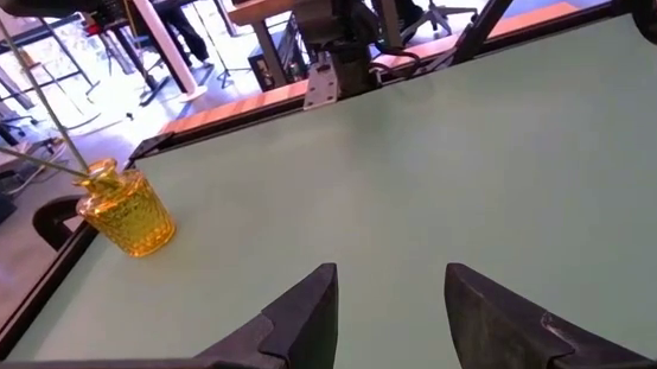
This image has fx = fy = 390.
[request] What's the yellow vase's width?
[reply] 6.7 centimetres
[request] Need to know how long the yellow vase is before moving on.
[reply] 10.0 centimetres
